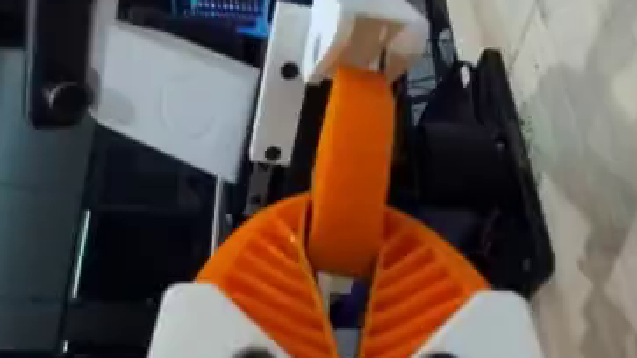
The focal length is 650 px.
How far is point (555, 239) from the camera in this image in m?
0.392

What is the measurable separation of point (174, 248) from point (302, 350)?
345.5cm

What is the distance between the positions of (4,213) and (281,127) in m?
3.430

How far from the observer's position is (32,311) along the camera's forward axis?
126.31 inches

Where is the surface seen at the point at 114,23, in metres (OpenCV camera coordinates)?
(-0.097, -0.074, 0.313)

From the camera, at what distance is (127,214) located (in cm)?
346.7

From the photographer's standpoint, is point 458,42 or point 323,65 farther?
point 458,42

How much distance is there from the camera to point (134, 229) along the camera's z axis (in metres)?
3.456

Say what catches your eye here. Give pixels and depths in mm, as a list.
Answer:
- holder (362,18): 218 mm

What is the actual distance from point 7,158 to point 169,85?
136.41 inches

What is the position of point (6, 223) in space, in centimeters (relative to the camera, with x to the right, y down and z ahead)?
(-157.9, 22.8, 331.0)

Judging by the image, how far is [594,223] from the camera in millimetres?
353

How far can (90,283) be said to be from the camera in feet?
10.927

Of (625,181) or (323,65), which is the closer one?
(323,65)

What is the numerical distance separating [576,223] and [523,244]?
1.82 inches

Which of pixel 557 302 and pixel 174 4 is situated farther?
pixel 174 4

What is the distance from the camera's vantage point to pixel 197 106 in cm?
31.1

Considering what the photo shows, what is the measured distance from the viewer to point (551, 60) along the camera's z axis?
414 millimetres
